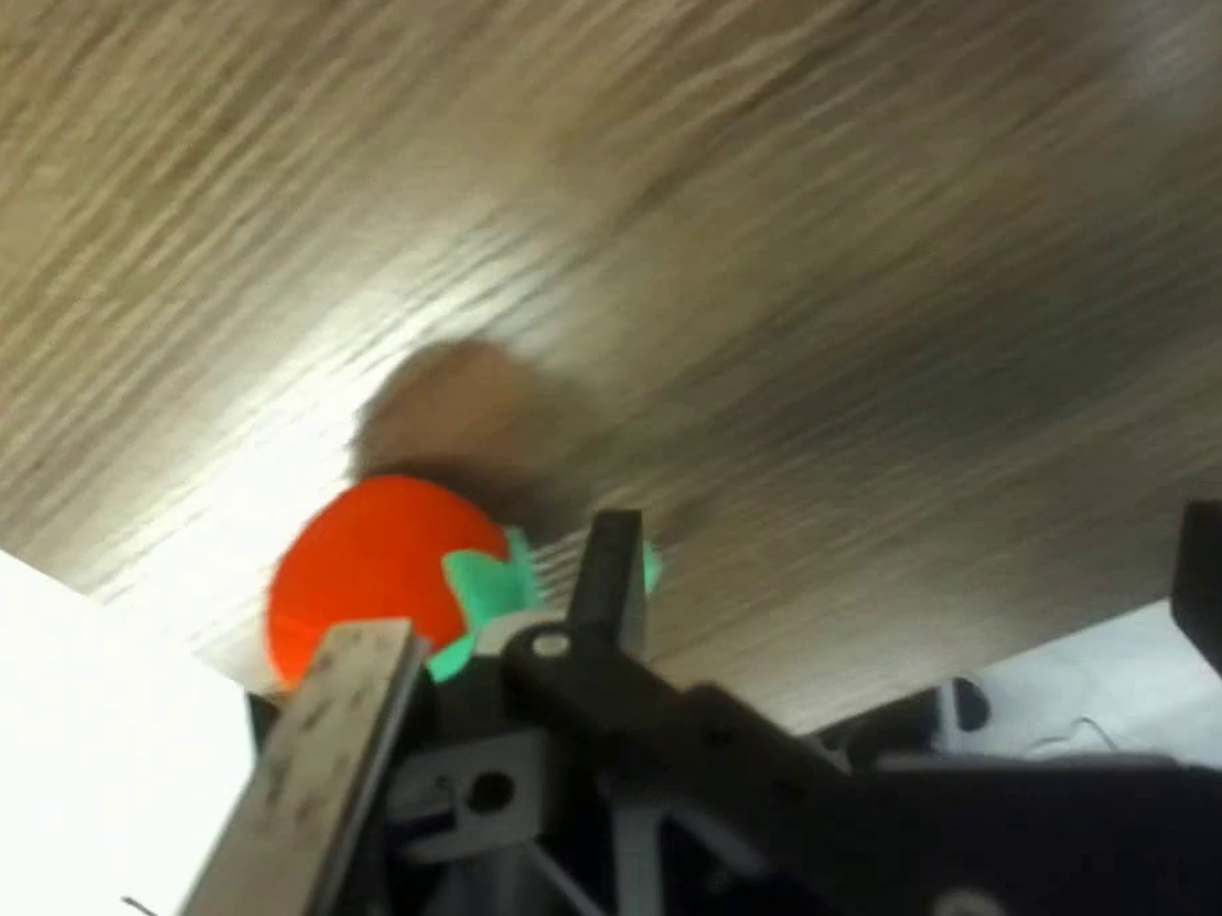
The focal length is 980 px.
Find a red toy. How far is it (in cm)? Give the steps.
Position in the image: (360, 566)
Edge pixels: (267, 589), (531, 566)
Size in pixels = √((531 − 267)² + (589 − 566)²) = 265 px
True size ≈ 4.9 cm
Depth = focal length × true size / size in pixels = 980 × 4.9 / 265 = 18.1 cm
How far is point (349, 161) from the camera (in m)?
0.16
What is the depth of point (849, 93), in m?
0.15
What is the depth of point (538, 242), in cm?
17.2
